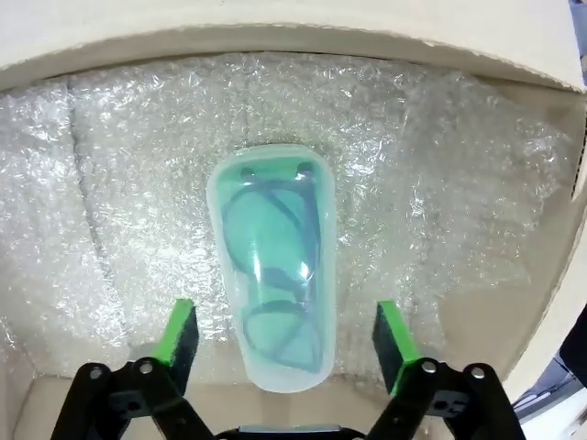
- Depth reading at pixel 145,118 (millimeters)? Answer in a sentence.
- It's about 150 millimeters away.
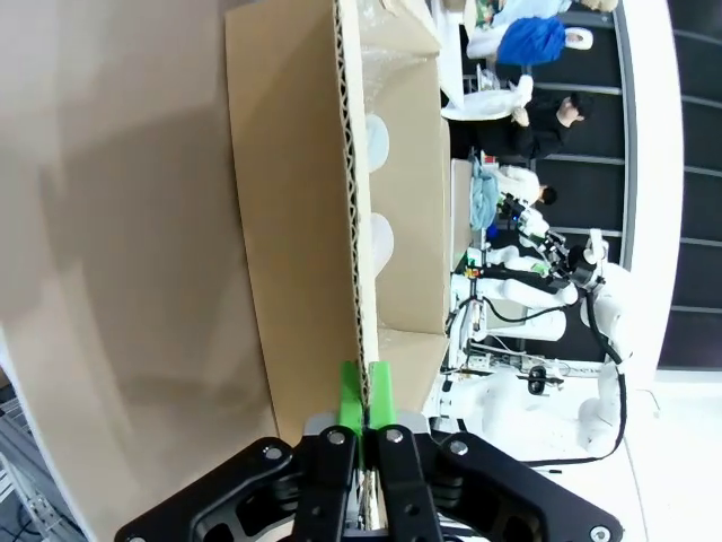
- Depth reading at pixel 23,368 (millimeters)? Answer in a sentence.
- It's about 130 millimeters away.
